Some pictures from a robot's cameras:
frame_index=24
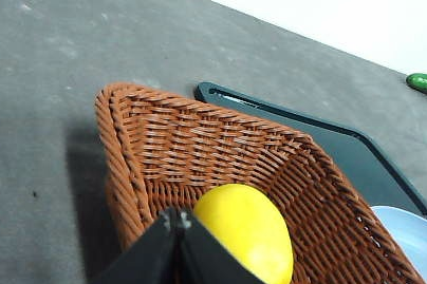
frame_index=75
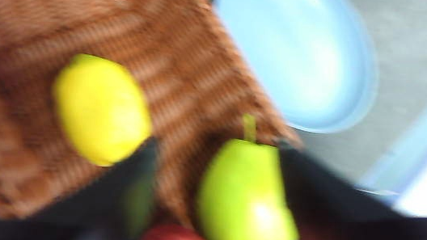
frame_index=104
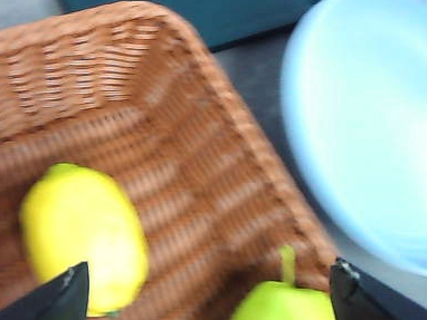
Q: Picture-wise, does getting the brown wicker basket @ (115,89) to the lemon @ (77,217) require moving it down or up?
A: Down.
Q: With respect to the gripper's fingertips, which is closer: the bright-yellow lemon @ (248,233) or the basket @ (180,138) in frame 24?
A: The bright-yellow lemon.
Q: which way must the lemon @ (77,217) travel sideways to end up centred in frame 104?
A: Right.
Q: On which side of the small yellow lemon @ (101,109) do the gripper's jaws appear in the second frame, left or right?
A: Right.
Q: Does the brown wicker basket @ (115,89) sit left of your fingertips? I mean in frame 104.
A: Yes.
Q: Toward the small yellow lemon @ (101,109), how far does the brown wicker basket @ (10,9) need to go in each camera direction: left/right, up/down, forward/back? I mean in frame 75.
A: Right: 7.2 centimetres, down: 6.9 centimetres and back: 2.4 centimetres.
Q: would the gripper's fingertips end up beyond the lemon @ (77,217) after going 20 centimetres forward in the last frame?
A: Yes.
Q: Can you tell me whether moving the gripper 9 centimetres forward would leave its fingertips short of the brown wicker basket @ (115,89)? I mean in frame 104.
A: Yes.
